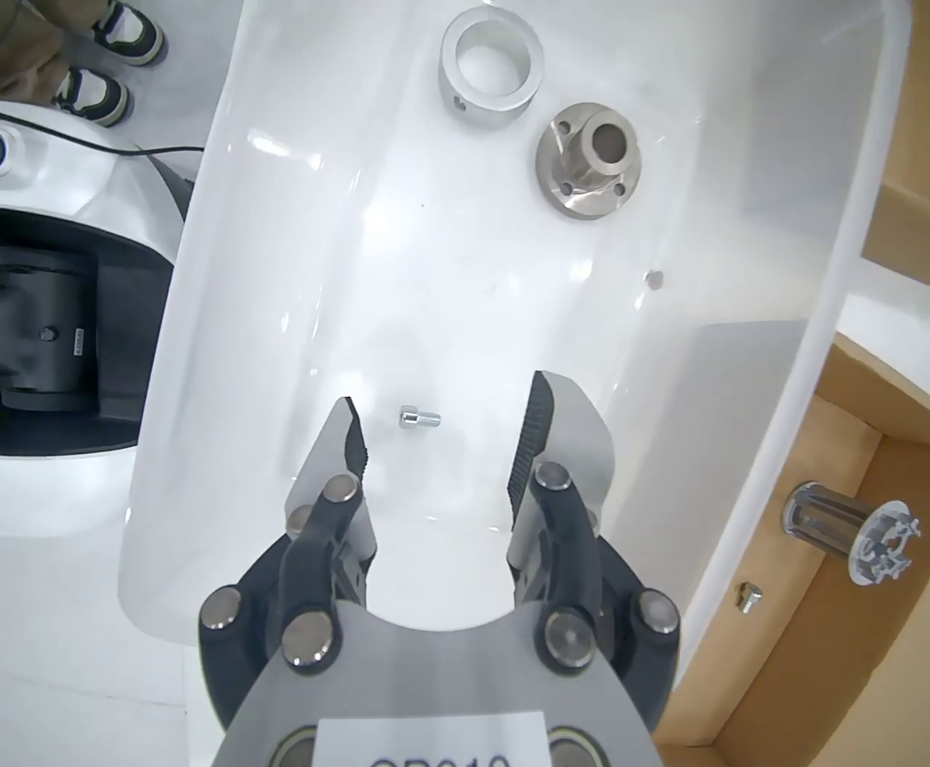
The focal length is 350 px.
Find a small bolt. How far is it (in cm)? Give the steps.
Position in the image: (421, 415)
Opposite edges: (399, 416), (440, 416)
Apparent size = 440 - 399 = 41 px
Physical size ≈ 2.3 cm
Distance = focal length * physical size / apparent size = 350 * 2.3 / 41 = 19.6 cm
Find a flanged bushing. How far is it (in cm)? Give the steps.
Position in the image: (589, 163)
Opposite edges: (588, 102), (588, 219)
Apparent size = 219 - 102 = 117 px
Physical size ≈ 6.0 cm
Distance = focal length * physical size / apparent size = 350 * 6.0 / 117 = 17.9 cm
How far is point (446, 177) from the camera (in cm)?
18.4
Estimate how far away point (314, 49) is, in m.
0.164
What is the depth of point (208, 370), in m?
0.180
